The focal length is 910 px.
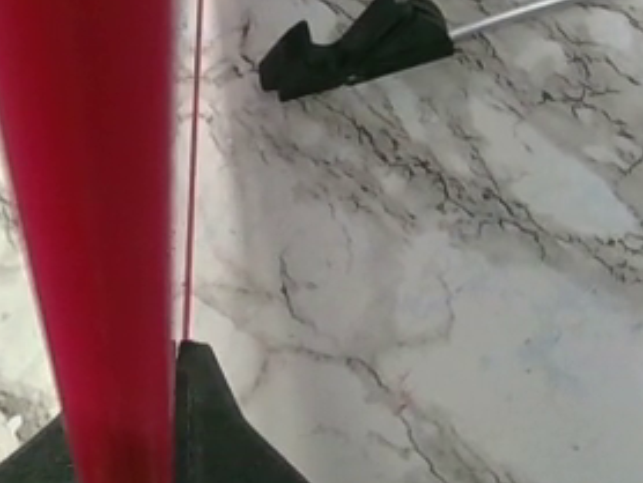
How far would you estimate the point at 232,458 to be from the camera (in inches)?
3.67

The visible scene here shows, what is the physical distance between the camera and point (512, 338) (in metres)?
0.316

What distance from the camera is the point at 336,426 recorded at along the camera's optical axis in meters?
0.318

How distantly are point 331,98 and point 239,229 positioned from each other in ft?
0.213

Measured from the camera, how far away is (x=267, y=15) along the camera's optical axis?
0.391m

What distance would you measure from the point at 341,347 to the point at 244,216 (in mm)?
67

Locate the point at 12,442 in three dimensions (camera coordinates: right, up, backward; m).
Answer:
(-0.121, -0.079, -0.343)

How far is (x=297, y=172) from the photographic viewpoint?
1.177 feet

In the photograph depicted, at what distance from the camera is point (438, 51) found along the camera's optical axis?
358mm

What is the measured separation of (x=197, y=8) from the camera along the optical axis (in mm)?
402

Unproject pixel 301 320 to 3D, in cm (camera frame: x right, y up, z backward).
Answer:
(-0.8, -2.9, -33.5)

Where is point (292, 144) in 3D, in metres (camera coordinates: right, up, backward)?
(-0.012, 0.039, -0.364)

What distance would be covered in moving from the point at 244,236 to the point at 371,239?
0.050m

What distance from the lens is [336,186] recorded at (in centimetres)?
35.2

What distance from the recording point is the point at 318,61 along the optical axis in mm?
363

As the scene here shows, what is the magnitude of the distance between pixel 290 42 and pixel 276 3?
3.1 centimetres
